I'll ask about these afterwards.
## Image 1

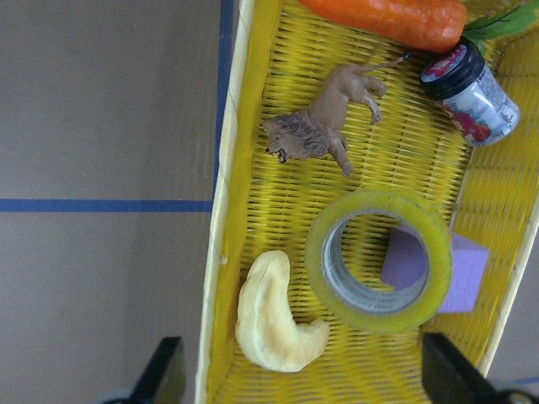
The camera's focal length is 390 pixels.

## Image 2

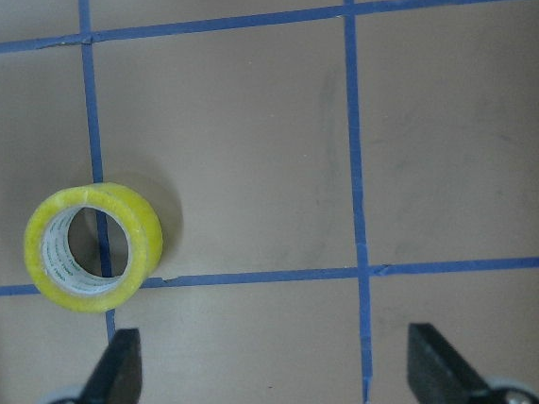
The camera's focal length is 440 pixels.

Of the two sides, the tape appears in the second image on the left.
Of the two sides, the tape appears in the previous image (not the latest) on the right.
